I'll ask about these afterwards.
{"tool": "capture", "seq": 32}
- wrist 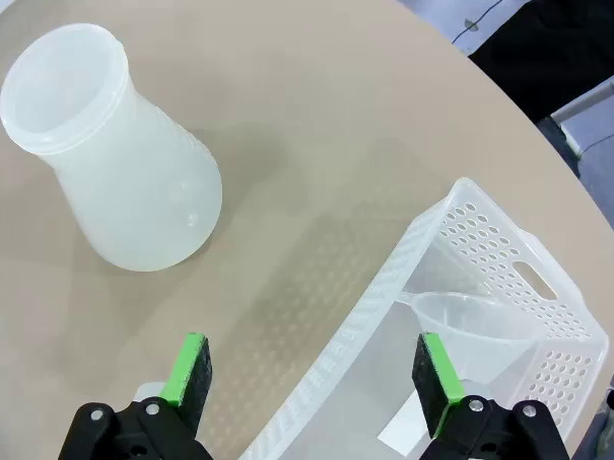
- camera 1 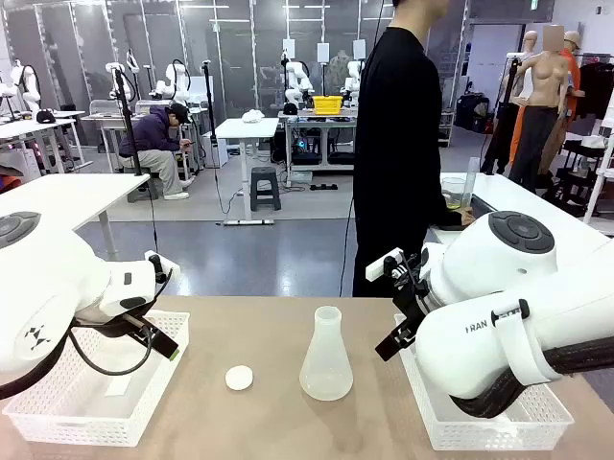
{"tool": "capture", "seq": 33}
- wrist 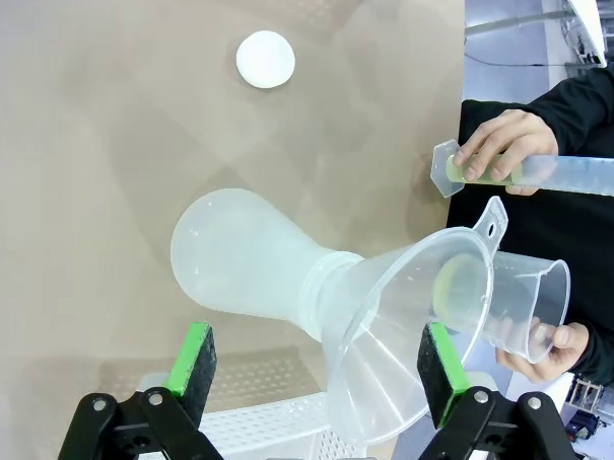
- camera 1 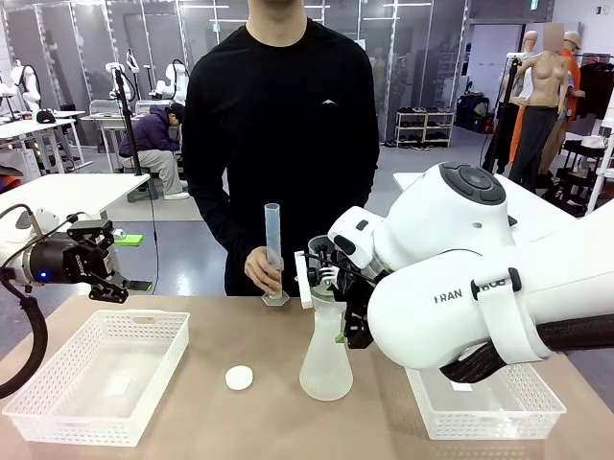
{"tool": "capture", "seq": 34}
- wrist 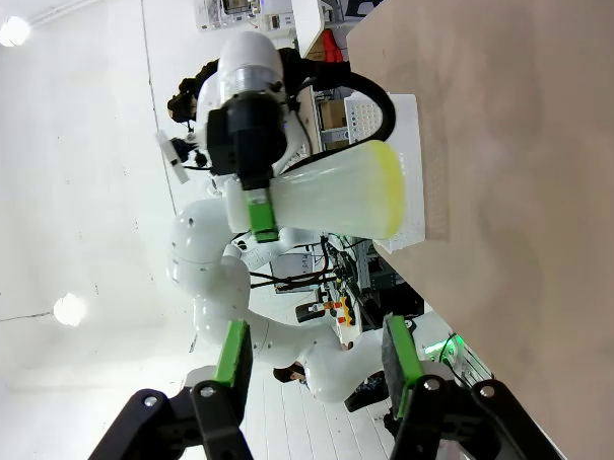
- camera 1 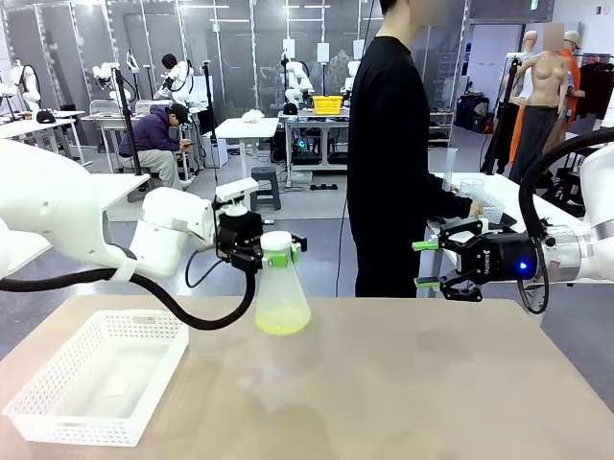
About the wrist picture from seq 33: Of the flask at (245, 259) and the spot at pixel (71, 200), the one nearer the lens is the spot at pixel (71, 200).
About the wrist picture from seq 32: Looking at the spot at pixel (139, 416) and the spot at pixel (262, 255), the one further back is the spot at pixel (262, 255).
